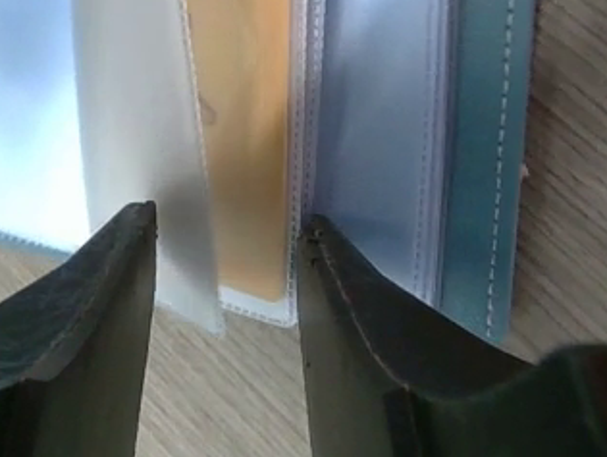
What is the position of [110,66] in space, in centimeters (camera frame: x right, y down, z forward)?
(-4.1, -3.4, 15.4)

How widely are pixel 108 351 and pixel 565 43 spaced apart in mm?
95

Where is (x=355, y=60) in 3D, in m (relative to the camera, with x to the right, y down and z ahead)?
(0.010, -0.032, 0.142)

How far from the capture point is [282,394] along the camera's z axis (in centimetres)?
18.2

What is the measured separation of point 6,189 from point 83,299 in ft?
0.36

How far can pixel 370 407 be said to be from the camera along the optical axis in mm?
70

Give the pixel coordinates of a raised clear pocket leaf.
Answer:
(131, 60)

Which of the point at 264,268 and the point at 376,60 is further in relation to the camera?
the point at 264,268

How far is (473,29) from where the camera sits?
0.443 ft

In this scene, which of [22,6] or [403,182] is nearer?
[403,182]

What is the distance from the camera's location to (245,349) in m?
0.18

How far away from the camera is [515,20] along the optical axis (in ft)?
0.43

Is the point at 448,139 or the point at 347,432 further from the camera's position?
the point at 448,139

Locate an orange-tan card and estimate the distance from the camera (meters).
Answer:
[234,41], 0.144 meters

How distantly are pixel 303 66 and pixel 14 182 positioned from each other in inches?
3.54

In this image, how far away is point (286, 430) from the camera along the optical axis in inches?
7.26

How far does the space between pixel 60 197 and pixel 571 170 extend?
11.7cm

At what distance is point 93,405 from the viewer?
3.37 inches

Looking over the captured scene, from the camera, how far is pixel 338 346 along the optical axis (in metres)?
0.09
